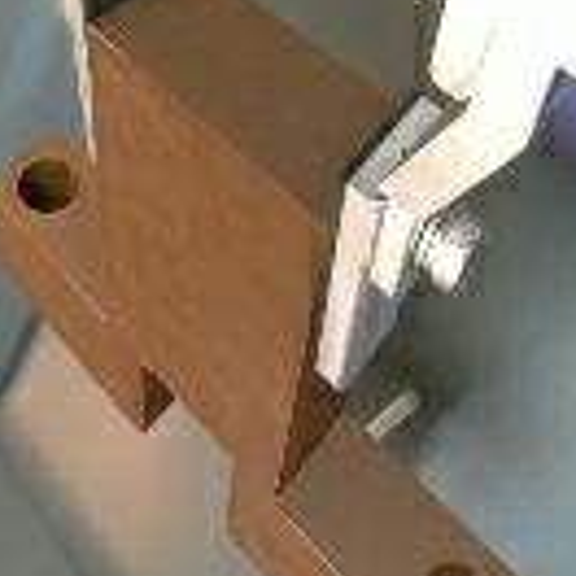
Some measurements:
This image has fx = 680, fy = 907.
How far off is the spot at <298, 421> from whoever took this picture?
0.151 metres

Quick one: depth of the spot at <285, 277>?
0.125 metres

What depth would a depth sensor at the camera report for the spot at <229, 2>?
0.145 metres

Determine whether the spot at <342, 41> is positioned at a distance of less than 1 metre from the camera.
Yes

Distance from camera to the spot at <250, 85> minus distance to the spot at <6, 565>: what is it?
-0.334 metres

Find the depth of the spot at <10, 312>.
0.498 metres

